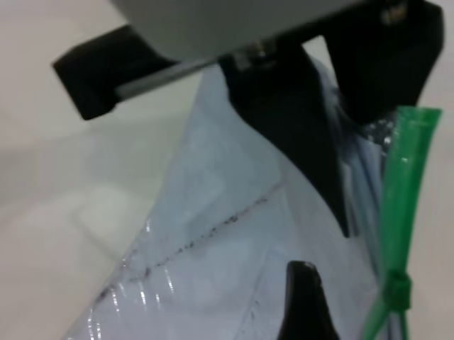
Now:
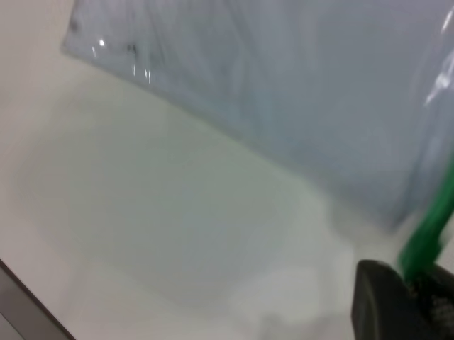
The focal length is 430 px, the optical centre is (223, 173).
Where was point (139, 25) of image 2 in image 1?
[109, 302]
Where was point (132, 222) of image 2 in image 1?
out of view
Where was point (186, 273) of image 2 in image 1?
out of view
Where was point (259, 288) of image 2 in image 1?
out of view
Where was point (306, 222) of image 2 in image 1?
out of view
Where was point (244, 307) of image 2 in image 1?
out of view
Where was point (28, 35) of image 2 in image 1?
[22, 286]
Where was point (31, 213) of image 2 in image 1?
out of view
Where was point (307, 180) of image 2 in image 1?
out of view
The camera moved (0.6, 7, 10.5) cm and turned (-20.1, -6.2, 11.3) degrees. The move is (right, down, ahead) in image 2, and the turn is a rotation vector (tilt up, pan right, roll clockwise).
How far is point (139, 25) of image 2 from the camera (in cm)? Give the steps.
In image 1: (109, 302)
Lens distortion: small
Corrected for the turn = (109, 302) rotated by (20.1, 6.2, -11.3) degrees = (173, 161)
Shift in y = 161 - 25 = 136 px
Pixels from centre = 161 - 173 = -12 px
Depth = (focal length * move down - pixels from centre * move ahead) / shift = (430 * 7 - (-12) * 10.5) / 136 = (3010 - (-126)) / 136 = 3136 / 136 = 23.1 cm
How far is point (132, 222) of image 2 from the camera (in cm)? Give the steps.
In image 1: out of view, so can't triangulate
Estimated depth ~ 22.7 cm
